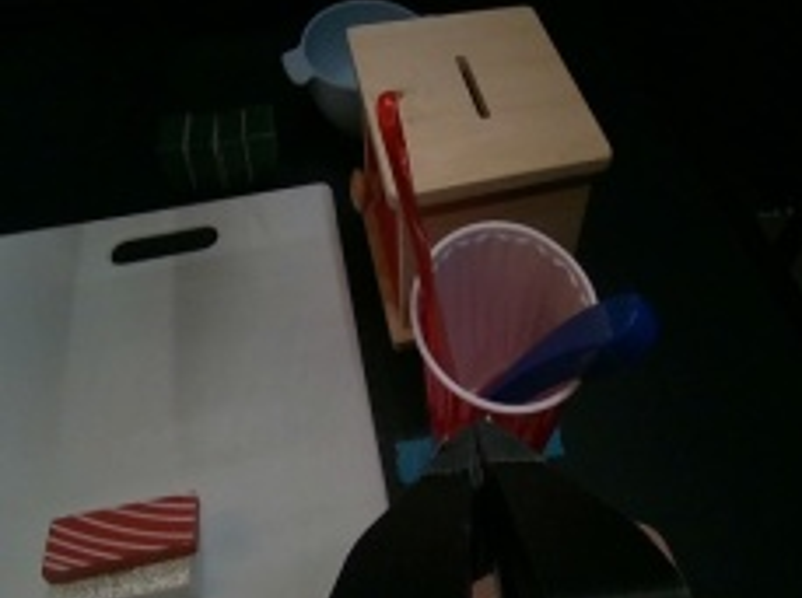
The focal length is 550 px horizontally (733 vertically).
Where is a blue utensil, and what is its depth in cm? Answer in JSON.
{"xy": [614, 333], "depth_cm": 22.1}
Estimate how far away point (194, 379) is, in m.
0.373
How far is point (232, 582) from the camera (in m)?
0.311
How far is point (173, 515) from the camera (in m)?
0.298
